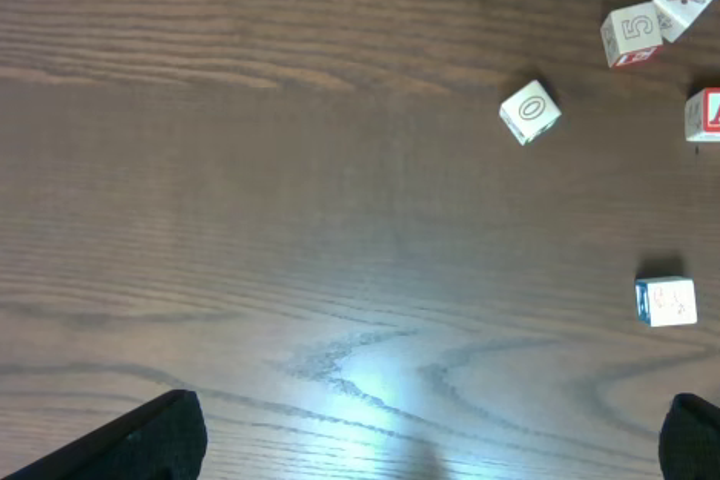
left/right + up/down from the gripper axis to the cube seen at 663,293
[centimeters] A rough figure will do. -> Move 16 cm to the right and 11 cm down.
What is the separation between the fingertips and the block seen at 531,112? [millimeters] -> I'd put it at 285 mm.
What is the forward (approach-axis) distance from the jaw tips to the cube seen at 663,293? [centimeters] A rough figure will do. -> Roughly 22 cm.
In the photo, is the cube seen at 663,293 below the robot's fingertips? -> No.
